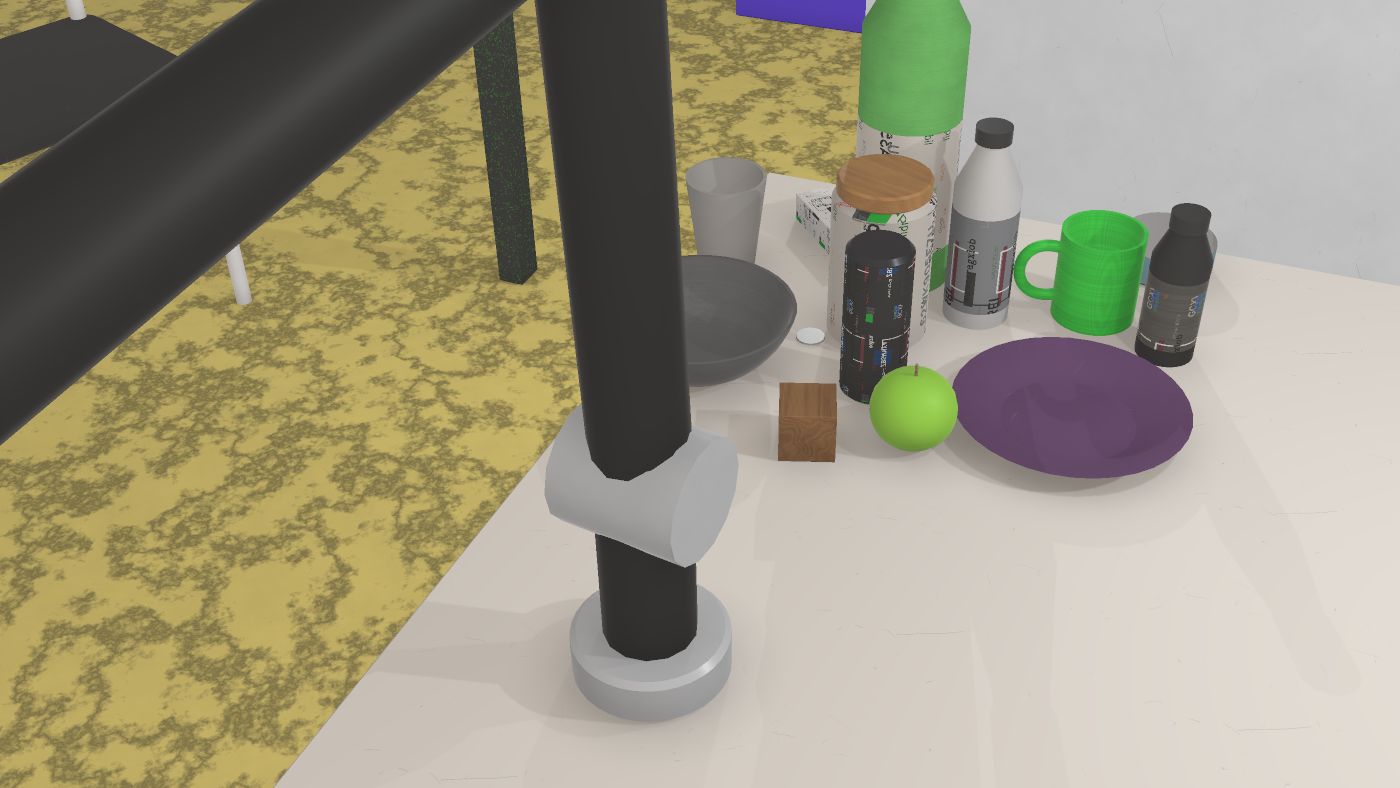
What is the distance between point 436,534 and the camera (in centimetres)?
226.0

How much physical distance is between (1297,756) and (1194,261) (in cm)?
42.0

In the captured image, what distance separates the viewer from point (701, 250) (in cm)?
133.0

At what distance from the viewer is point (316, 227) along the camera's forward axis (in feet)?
9.918

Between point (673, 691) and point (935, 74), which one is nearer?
point (673, 691)

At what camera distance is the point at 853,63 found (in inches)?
142.72

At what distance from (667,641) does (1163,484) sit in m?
0.417

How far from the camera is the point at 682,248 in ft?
9.614

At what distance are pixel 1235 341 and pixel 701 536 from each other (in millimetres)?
604

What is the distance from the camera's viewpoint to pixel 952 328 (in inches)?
50.01

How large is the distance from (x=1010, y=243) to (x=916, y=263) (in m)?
0.092

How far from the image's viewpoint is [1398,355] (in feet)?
4.024

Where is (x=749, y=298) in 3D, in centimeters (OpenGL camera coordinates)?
(4.2, 8.1, -126.3)

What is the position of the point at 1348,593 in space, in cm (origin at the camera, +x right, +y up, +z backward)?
(43.7, -13.5, -100.4)

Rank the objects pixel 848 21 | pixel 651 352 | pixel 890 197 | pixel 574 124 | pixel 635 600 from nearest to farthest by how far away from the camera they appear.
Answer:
pixel 574 124, pixel 651 352, pixel 635 600, pixel 890 197, pixel 848 21

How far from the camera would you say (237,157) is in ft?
1.598

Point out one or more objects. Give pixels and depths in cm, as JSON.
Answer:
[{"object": "can", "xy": [875, 310], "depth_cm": 112.7}]

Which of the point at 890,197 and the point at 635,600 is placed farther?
the point at 890,197
